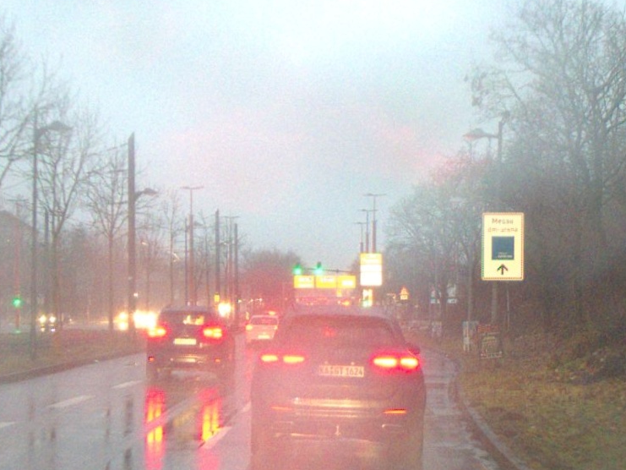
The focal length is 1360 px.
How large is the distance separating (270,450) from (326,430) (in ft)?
1.92

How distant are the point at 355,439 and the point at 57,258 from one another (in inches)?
1145

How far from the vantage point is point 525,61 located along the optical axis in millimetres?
36017

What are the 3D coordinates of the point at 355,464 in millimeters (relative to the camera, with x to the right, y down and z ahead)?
(425, 2179, 13517)

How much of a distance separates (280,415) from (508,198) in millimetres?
23506

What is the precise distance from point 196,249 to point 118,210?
38.2 meters

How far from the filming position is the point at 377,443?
44.4 ft

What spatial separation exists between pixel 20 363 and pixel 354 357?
22228 mm

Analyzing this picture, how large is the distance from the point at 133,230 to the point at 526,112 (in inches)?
795

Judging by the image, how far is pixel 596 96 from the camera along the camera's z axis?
117 ft

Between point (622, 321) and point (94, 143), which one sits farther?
point (94, 143)

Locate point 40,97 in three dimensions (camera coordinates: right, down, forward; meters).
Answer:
(-6.46, -3.09, 32.63)

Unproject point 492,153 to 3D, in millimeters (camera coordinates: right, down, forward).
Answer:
(4752, -2058, 36259)

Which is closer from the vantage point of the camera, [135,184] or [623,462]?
[623,462]

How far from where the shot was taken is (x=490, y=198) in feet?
119

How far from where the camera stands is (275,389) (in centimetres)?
1364

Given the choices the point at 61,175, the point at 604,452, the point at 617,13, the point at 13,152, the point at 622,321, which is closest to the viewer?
the point at 604,452

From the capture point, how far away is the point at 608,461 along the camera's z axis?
13.3m

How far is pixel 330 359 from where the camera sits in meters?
13.7

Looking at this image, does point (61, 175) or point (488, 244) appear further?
point (61, 175)

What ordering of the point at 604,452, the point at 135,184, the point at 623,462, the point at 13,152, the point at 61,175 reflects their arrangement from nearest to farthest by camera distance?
the point at 623,462
the point at 604,452
the point at 13,152
the point at 61,175
the point at 135,184

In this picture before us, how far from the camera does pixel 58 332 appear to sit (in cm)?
4135

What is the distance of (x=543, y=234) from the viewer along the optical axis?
36098 millimetres
